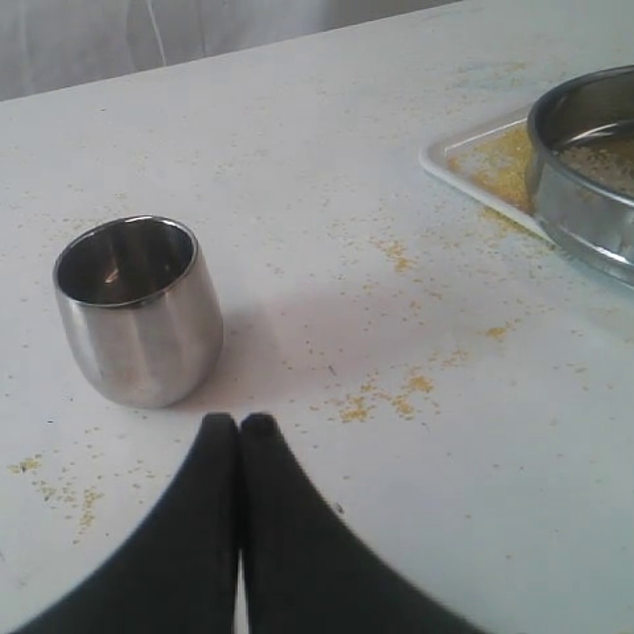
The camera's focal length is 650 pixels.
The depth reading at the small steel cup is 10.6 inches.
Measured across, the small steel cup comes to 2.7 inches.
